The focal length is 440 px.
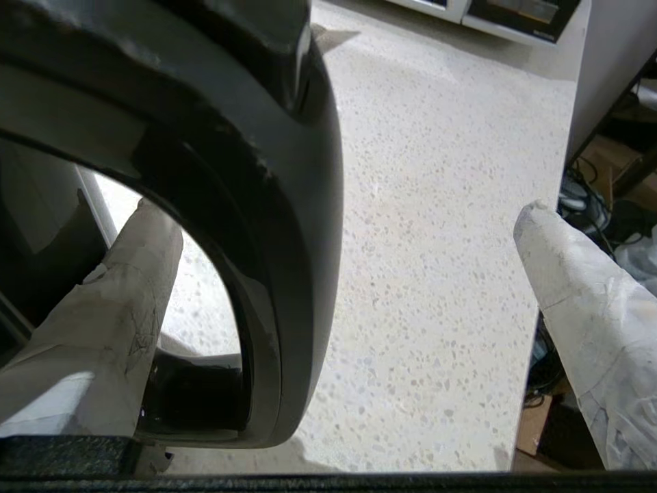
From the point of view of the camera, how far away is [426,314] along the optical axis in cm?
27.6

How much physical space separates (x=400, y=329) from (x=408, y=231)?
0.077 metres

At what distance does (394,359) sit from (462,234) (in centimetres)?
11.6

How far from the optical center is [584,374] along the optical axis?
0.295 feet

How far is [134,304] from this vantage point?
0.286 ft

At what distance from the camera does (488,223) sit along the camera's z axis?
0.333 meters

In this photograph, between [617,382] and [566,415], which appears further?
[566,415]

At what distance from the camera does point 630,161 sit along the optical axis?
1564 mm

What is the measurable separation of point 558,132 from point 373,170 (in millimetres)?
203

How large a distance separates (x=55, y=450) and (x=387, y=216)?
0.906ft

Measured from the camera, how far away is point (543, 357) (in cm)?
84.6

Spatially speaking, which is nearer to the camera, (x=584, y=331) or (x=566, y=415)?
(x=584, y=331)

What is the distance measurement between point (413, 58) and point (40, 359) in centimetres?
46.1

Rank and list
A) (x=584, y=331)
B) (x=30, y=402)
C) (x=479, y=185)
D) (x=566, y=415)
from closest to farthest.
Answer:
(x=30, y=402), (x=584, y=331), (x=479, y=185), (x=566, y=415)

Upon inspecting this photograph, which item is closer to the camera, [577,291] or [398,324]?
[577,291]

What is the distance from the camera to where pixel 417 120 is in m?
0.394

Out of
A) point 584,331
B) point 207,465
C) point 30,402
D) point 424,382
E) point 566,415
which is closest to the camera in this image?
point 30,402

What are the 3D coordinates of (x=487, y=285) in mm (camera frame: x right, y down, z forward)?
(106, 26, 298)

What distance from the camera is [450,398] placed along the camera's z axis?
0.808ft

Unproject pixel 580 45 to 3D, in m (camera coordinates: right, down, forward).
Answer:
(0.304, -0.242, 0.537)

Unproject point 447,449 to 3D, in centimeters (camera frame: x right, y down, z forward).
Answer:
(6.2, 10.5, 22.9)

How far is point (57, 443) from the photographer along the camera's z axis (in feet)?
0.196

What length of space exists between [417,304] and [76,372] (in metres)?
0.230
